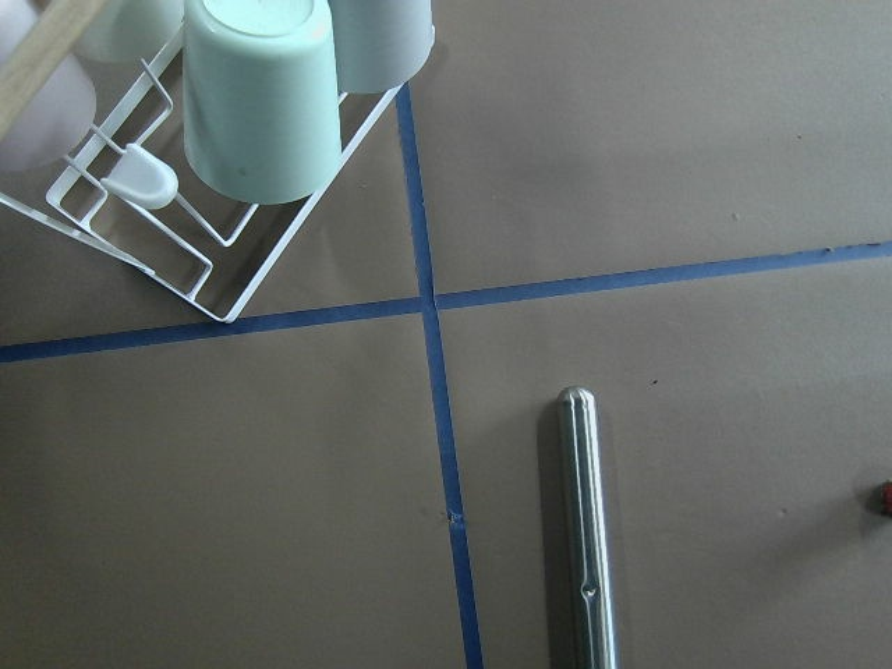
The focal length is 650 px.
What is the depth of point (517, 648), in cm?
39.1
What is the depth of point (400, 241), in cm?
40.7
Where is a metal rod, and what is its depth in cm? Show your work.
Location: (593, 593)
Opposite edges: (570, 529), (605, 527)
Size in pixels = sqrt((605 - 570)^2 + (529 - 527)^2) = 35 px
Physical size: about 2.0 cm
Depth = focal length * physical size / size in pixels = 650 * 2.0 / 35 = 37.1 cm
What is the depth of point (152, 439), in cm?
38.7
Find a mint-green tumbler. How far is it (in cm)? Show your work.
Location: (261, 121)
Opposite edges: (184, 101), (337, 101)
Size in pixels = 337 - 184 = 153 px
Physical size: about 6.5 cm
Depth = focal length * physical size / size in pixels = 650 * 6.5 / 153 = 27.6 cm
